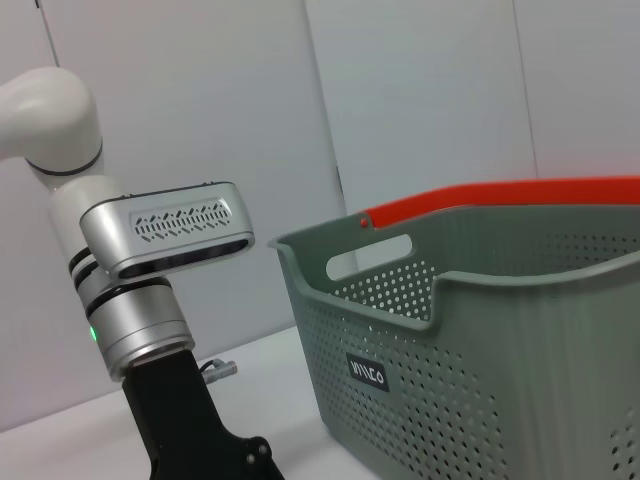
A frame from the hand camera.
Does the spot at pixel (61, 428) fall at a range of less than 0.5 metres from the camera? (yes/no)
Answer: no
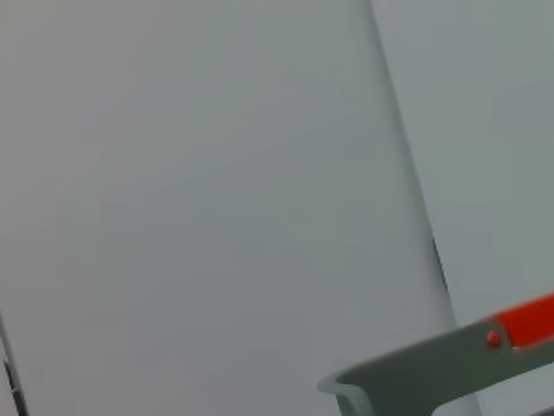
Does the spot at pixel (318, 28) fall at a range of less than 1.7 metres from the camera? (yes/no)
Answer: yes
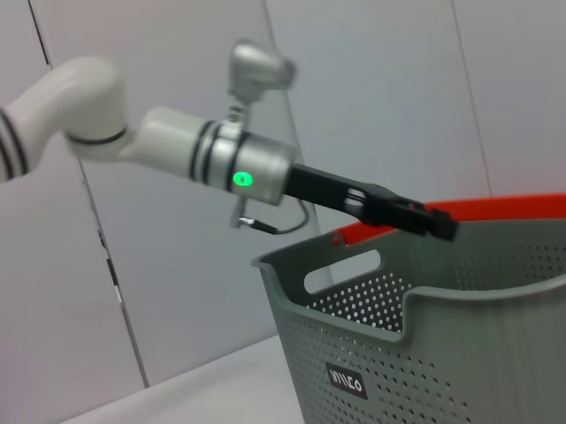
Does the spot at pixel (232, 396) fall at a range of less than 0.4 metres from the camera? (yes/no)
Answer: no
